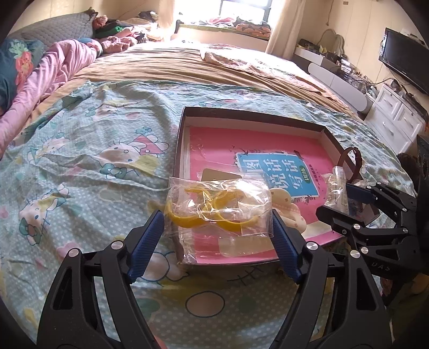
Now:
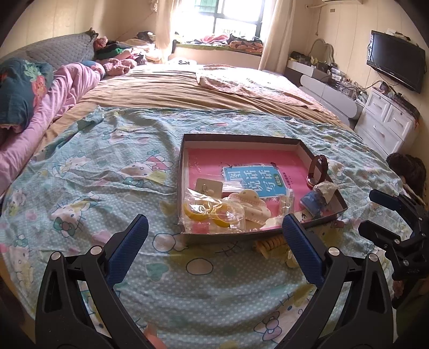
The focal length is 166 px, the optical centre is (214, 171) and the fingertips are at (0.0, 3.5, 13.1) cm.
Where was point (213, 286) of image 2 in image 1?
[226, 329]
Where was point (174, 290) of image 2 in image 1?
[169, 335]
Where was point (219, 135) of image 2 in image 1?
[230, 112]
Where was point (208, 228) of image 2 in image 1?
[218, 244]
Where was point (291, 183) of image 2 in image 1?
[319, 179]
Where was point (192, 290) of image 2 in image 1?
[195, 336]
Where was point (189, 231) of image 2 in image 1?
[190, 248]
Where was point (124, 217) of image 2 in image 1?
[96, 224]
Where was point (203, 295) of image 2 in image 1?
[211, 342]
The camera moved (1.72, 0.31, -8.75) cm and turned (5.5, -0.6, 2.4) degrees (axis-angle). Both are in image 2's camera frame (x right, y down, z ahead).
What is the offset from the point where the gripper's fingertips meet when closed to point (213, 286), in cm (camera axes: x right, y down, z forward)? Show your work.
Match in image 1: (226, 329)
Lens distortion: too large to triangulate
Estimated depth ≈ 16.7 cm
Right of the camera ≈ -0.1 cm
Down from the camera ≈ 14.0 cm
Offset = (right, down, depth) - fingertips = (-0.1, 14.0, 16.7) - (0.0, 3.5, 13.1) = (-0.1, 10.5, 3.6) cm
Between the fingers? no
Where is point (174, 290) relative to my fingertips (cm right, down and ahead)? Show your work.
Match in image 1: (169, 335)
Lens distortion: too large to triangulate
Estimated depth ≈ 15.6 cm
Right of the camera ≈ -4.8 cm
Down from the camera ≈ 14.2 cm
Offset = (right, down, depth) - fingertips = (-4.8, 14.2, 15.6) - (0.0, 3.5, 13.1) = (-4.8, 10.7, 2.5) cm
Between the fingers? no
